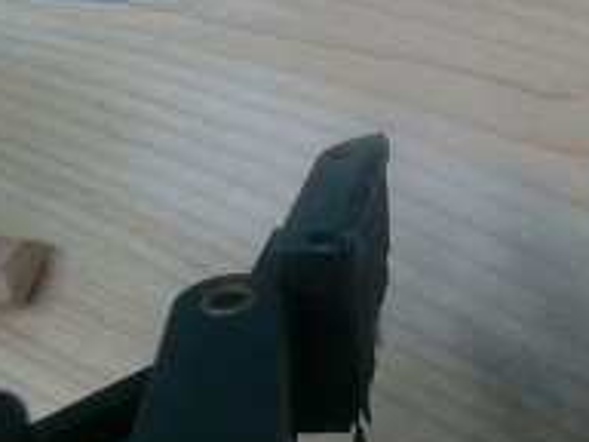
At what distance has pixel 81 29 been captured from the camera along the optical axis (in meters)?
0.206

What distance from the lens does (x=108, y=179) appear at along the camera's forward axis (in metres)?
0.175

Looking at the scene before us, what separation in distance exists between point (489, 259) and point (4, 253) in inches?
4.14

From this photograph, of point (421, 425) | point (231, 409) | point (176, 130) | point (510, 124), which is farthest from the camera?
point (176, 130)

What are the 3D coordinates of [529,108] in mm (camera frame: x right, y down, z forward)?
(58, -28, 157)

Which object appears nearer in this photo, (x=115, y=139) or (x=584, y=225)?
(x=584, y=225)

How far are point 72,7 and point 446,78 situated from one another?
4.58 inches

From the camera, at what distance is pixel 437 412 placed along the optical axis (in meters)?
0.128

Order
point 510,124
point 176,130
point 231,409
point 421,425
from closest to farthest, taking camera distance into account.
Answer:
point 231,409
point 421,425
point 510,124
point 176,130

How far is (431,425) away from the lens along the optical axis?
0.418ft

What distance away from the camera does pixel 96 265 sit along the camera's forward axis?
163 mm

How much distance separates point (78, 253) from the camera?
0.166 metres

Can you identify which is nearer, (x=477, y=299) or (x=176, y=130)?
(x=477, y=299)

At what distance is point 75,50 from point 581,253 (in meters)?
0.149

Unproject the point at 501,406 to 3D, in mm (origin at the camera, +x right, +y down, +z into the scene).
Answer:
(39, 36, 125)

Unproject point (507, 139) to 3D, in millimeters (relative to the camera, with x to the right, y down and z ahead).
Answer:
(51, -19, 154)

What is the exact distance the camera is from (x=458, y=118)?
160mm

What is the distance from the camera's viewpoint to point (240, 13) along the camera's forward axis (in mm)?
195

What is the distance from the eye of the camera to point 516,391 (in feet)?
0.413

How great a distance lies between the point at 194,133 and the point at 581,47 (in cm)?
10.3

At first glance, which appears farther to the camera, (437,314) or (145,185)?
(145,185)

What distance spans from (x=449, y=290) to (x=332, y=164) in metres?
0.056

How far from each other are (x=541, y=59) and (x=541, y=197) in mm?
42
